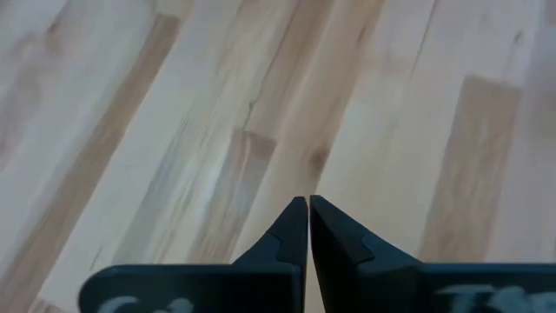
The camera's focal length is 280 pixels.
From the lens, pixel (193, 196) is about 22.9 cm away.
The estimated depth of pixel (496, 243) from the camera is 20.5 cm.
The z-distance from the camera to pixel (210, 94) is 25.2 cm.
